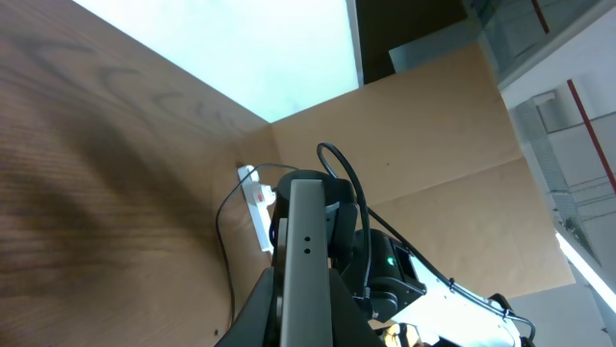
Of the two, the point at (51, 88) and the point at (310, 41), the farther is the point at (310, 41).
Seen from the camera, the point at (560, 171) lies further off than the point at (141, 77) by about 235 centimetres.
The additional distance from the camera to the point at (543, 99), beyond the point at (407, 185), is 183 centimetres.
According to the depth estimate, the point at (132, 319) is 34 centimetres from the camera.
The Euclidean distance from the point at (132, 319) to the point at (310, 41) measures 62 centimetres.
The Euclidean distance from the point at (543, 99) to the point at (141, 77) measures 344 centimetres.
